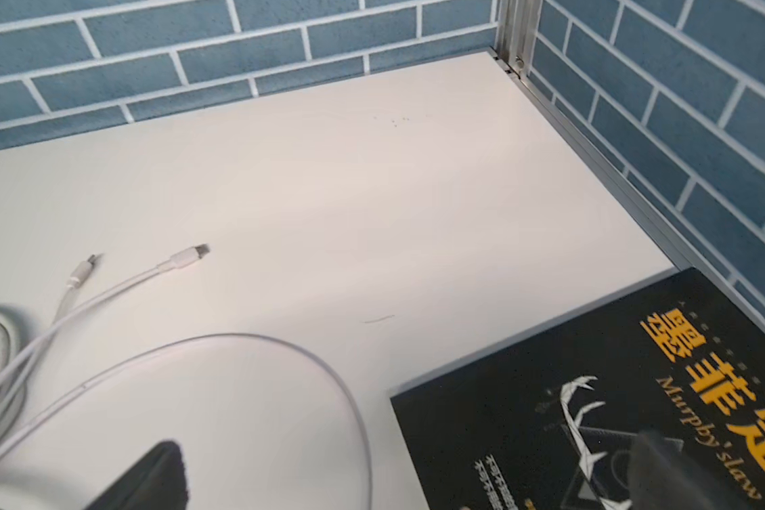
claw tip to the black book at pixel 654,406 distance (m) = 0.206
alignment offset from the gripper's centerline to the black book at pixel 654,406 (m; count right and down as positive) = [0.135, 0.113]
